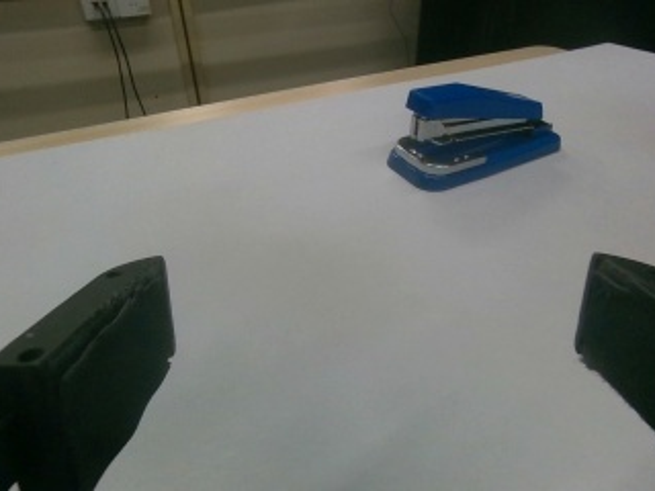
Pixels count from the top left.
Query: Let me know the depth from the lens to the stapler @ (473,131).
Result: around 31.1 cm
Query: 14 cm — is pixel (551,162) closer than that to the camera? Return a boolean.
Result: false
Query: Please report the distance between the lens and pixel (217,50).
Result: around 141.0 cm
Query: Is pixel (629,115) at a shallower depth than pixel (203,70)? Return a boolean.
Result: true
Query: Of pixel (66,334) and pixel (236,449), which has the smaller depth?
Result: pixel (66,334)
